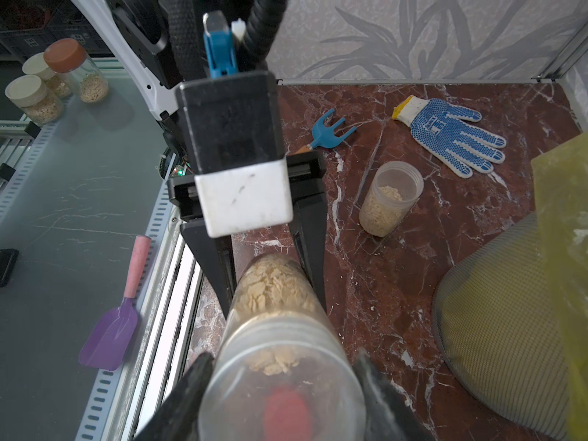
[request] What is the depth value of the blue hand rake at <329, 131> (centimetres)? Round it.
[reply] I'd estimate 53cm.
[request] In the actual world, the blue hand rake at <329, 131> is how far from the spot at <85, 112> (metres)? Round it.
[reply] I get 0.62m.
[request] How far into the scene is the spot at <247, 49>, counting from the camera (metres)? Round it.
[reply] I'd estimate 0.09m.
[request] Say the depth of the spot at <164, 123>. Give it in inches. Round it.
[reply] About 15in.
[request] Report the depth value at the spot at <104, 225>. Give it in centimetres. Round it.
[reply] Looks like 48cm.
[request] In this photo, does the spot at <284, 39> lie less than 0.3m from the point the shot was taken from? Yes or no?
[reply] No
